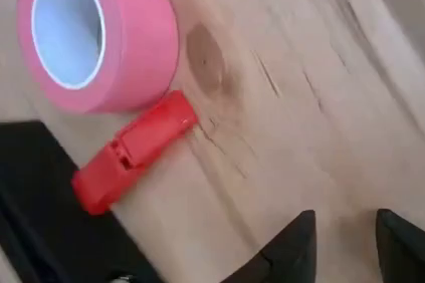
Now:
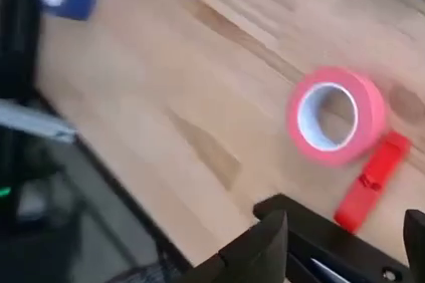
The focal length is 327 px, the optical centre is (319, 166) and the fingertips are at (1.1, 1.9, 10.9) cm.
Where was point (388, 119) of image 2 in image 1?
[178, 73]
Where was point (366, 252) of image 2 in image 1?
[97, 243]
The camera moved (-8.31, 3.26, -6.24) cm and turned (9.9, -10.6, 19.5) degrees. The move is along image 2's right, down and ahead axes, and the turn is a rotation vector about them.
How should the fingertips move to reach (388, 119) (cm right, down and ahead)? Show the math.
In image 1: (178, 73)
Lens distortion: small
Corrected for the turn = (178, 73) rotated by (-9.9, 10.6, -19.5) degrees = (235, 173)
Disparity in x = 235 - 388 = -153 px
Pixels from centre = 235 - 319 = -84 px
Depth = (focal length * move right - pixels from centre * move ahead) / disparity = (327 * (-8.31) - (-84) * (-6.24)) / (-153) = (-2717.37 - 524.16) / (-153) = -3241.53 / (-153) = 21.2 cm
Right of the camera = (x - centre x) * depth / focal length = (388 - 319) * 21.2 / 327 = 4.5 cm
Down from the camera = (y - centre y) * depth / focal length = (119 - 166) * 21.2 / 327 = -3.0 cm
From the fingertips = (right, down, depth) - fingertips = (4.5, -3.0, 21.2) - (1.1, 1.9, 10.9) = (3.4, -4.9, 10.3) cm
Would the fingertips close on that exact spot? no
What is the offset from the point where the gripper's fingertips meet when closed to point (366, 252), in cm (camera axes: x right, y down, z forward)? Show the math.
In image 1: (97, 243)
Lens distortion: small
Corrected for the turn = (97, 243) rotated by (-9.9, 10.6, -19.5) degrees = (208, 354)
Disparity in x = 208 - 366 = -158 px
Pixels from centre = 208 - 319 = -111 px
Depth = (focal length * move right - pixels from centre * move ahead) / disparity = (327 * (-8.31) - (-111) * (-6.24)) / (-158) = (-2717.37 - 692.64) / (-158) = -3410.01 / (-158) = 21.6 cm
Right of the camera = (x - centre x) * depth / focal length = (366 - 319) * 21.6 / 327 = 3.1 cm
Down from the camera = (y - centre y) * depth / focal length = (252 - 166) * 21.6 / 327 = 5.7 cm
From the fingertips = (right, down, depth) - fingertips = (3.1, 5.7, 21.6) - (1.1, 1.9, 10.9) = (2.0, 3.8, 10.7) cm
Would the fingertips close on that exact spot? no
